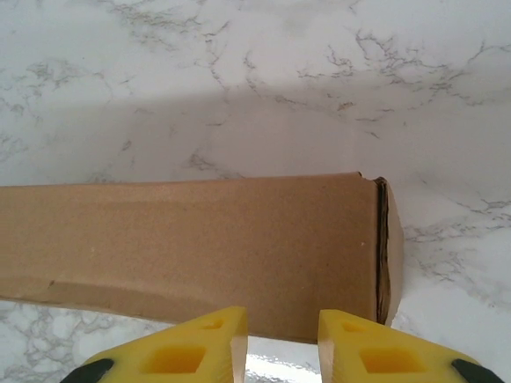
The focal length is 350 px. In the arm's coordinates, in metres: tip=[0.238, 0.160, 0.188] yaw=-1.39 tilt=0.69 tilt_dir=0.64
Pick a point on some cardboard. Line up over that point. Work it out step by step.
Cardboard: at (290, 247)
Where the gripper would land: (304, 313)
Offset right in the picture: about -0.004 m
Offset up in the picture: about 0.021 m
Picture right, in the arm's axes = (cos(yaw), sin(yaw)) = (cos(-1.39), sin(-1.39)) = (0.180, -0.984)
Picture up, in the arm's axes = (-sin(yaw), cos(yaw)) = (0.984, 0.180)
Move = offset right * picture right + offset up * picture up = -0.004 * (0.180, -0.984) + 0.021 * (0.984, 0.180) = (0.020, 0.008) m
Target = tip + move = (0.238, 0.160) + (0.020, 0.008) = (0.258, 0.168) m
Length of the move = sqrt(0.020^2 + 0.008^2) = 0.022 m
Lined up already (within 0.02 m)? 0.022 >= 0.02, so no
